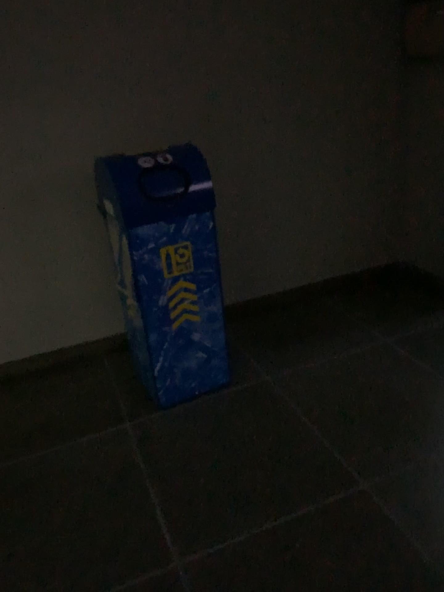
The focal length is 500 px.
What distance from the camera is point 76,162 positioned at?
234 cm

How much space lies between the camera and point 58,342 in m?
2.63

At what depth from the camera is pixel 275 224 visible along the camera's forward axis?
2.86 metres

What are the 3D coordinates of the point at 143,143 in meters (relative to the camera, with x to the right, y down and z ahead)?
(-0.38, -0.71, 2.41)

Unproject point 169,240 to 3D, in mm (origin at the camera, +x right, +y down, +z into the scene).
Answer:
(-202, -190, 1926)

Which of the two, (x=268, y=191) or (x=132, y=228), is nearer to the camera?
(x=132, y=228)

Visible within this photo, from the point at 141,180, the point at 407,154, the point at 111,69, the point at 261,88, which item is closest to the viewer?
the point at 141,180

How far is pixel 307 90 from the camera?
8.66 ft

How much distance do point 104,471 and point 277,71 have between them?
6.77ft

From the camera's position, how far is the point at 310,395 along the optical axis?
2188mm

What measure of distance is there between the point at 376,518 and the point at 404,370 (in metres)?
0.87

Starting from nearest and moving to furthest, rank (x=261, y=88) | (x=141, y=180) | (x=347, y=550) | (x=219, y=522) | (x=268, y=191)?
(x=347, y=550) → (x=219, y=522) → (x=141, y=180) → (x=261, y=88) → (x=268, y=191)

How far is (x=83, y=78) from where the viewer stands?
2.22m

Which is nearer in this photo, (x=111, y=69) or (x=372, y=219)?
(x=111, y=69)

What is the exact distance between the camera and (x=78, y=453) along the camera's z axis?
6.51 feet

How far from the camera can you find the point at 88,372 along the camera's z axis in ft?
8.30

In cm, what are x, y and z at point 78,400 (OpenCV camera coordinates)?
(-67, 52, 232)

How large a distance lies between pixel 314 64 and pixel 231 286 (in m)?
1.28

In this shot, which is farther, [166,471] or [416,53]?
[416,53]

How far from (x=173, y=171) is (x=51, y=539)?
1.35 meters

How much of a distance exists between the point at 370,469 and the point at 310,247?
153cm

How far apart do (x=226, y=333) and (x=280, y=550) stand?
53.1 inches

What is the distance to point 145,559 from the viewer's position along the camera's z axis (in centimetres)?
152
